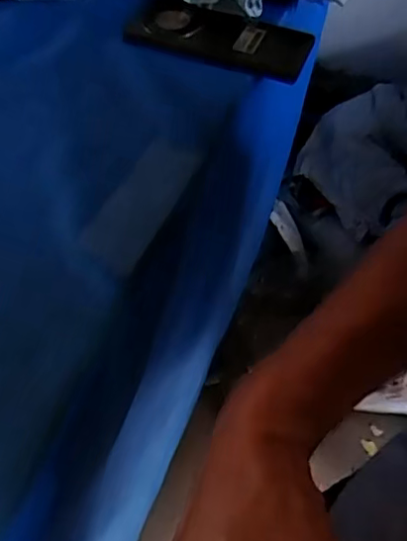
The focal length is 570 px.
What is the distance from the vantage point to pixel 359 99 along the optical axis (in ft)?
2.947

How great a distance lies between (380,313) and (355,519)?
15.3cm

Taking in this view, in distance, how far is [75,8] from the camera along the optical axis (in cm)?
50.0

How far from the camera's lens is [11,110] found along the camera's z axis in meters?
0.444

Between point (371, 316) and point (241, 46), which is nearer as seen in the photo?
point (371, 316)

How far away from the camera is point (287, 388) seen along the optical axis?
0.877 feet

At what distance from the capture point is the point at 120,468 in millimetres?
529

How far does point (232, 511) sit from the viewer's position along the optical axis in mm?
243

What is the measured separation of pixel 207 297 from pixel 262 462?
0.296 meters

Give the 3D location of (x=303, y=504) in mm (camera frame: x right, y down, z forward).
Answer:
(42, 95, 248)

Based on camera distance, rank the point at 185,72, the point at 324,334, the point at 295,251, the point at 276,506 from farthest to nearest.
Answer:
the point at 295,251, the point at 185,72, the point at 324,334, the point at 276,506

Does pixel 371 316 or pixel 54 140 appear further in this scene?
pixel 54 140

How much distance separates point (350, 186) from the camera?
994mm

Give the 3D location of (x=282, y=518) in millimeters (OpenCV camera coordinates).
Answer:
(32, 98, 242)

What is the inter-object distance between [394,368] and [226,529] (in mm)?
121

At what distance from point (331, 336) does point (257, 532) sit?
3.66 inches

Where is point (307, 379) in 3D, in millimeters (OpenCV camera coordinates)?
(48, 49, 270)

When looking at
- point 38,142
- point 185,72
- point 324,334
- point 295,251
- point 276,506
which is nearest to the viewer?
point 276,506

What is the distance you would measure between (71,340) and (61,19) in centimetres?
30.9

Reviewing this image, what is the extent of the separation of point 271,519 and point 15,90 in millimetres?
371

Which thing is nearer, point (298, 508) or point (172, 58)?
point (298, 508)

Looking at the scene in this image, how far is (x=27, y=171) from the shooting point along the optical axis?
1.339 feet

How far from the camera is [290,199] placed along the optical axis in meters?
1.020
